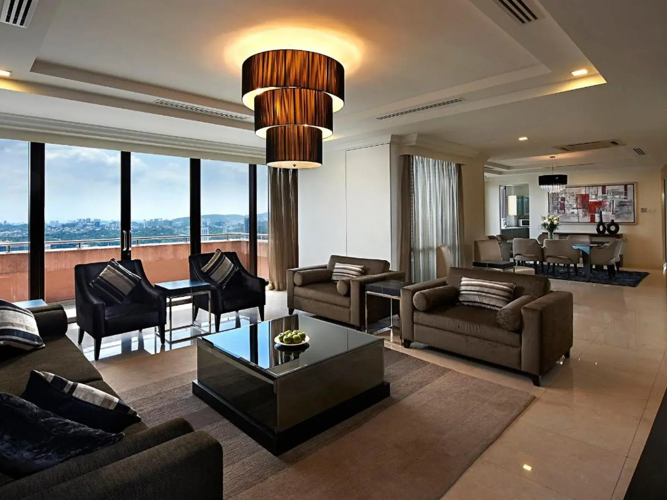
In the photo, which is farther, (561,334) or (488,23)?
(561,334)

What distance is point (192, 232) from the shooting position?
6719mm

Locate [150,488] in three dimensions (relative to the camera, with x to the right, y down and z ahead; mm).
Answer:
(-539, 699, 1231)

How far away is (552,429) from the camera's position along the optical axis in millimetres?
2680

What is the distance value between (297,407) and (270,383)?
22 centimetres

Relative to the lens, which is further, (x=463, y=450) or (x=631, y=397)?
(x=631, y=397)

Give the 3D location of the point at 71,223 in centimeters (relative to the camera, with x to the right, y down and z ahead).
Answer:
(-350, -35, 557)

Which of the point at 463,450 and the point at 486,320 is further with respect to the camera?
the point at 486,320

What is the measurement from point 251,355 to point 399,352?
65.8 inches

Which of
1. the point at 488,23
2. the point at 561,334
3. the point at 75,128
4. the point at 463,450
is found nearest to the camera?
the point at 463,450

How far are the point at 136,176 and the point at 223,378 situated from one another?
4157mm

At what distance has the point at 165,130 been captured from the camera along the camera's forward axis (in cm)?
560

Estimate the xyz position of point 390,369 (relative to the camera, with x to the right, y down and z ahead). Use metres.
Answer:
(0.49, 1.03, 3.64)

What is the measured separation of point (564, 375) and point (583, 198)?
9.40m

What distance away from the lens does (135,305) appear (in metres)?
4.42

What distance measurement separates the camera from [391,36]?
315cm

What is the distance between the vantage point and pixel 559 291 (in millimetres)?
3707

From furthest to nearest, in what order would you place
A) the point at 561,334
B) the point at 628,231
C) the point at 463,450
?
the point at 628,231 → the point at 561,334 → the point at 463,450

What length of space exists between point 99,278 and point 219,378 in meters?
2.16

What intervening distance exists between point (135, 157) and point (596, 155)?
8.70 metres

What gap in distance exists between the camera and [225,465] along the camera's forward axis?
230 cm

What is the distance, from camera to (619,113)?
5.10 metres

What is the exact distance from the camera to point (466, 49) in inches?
135
